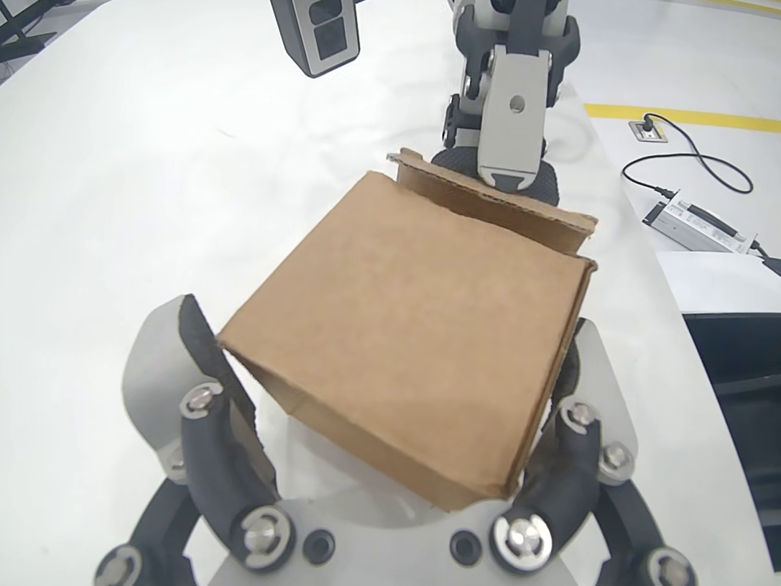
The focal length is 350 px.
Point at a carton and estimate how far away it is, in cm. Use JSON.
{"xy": [418, 308], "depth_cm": 10.1}
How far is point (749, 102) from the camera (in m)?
1.406
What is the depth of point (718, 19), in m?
1.904
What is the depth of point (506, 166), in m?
0.115
